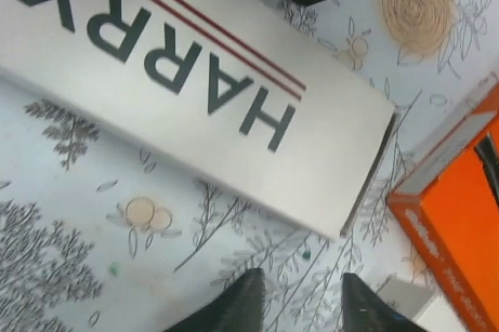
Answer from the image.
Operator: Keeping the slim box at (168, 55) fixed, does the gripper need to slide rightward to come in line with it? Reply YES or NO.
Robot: NO.
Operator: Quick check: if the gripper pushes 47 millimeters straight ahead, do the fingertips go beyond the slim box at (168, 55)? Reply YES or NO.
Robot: YES.
